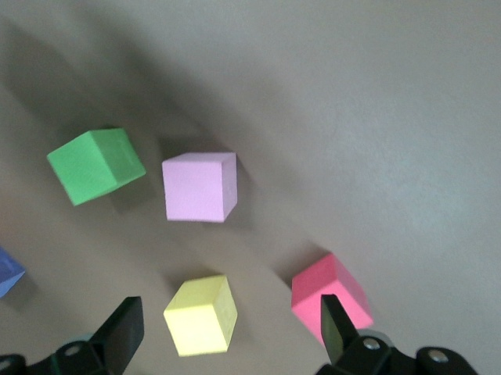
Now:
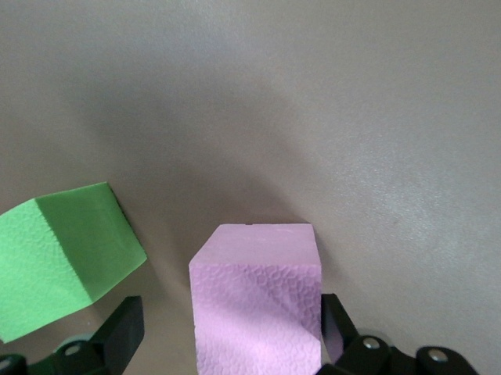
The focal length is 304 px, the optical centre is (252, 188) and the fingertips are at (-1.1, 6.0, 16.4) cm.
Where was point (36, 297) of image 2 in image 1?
[91, 180]
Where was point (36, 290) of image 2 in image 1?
[91, 177]
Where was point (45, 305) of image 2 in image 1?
[95, 185]
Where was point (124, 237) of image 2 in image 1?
[133, 159]
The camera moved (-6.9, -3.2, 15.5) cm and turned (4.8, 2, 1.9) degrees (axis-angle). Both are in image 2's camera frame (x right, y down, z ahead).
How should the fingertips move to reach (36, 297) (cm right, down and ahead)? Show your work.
In image 1: (91, 180)
Lens distortion: small
Corrected for the turn = (91, 180) rotated by (-4.8, -2, -1.9) degrees = (77, 211)
Parallax in y = 211 - 297 = -86 px
Pixels from centre = 211 - 188 = 23 px
Depth = (focal length * move down - pixels from centre * move ahead) / parallax = (304 * (-3.2) - 23 * 15.5) / (-86) = (-972.8 - 356.5) / (-86) = -1329.3 / (-86) = 15.5 cm
Right of the camera: about -11.2 cm
Down from the camera: about 5.6 cm
From the fingertips = (right, down, depth) - fingertips = (-11.2, 5.6, 15.5) - (-1.1, 6.0, 16.4) = (-10.1, -0.4, -0.9) cm
If I closed now, would that point be between the fingertips? no
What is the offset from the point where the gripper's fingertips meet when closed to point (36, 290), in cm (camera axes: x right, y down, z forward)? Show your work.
In image 1: (91, 177)
Lens distortion: small
Corrected for the turn = (91, 177) rotated by (-4.8, -2, -1.9) degrees = (77, 208)
Parallax in y = 208 - 290 = -82 px
Pixels from centre = 208 - 188 = 20 px
Depth = (focal length * move down - pixels from centre * move ahead) / parallax = (304 * (-3.2) - 20 * 15.5) / (-82) = (-972.8 - 310) / (-82) = -1282.8 / (-82) = 15.6 cm
Right of the camera = (x - centre x) * depth / focal length = (36 - 252) * 15.6 / 304 = -11.1 cm
Down from the camera = (y - centre y) * depth / focal length = (290 - 188) * 15.6 / 304 = 5.2 cm
From the fingertips = (right, down, depth) - fingertips = (-11.1, 5.2, 15.6) - (-1.1, 6.0, 16.4) = (-10.0, -0.8, -0.8) cm
If I closed now, would that point be between the fingertips? no
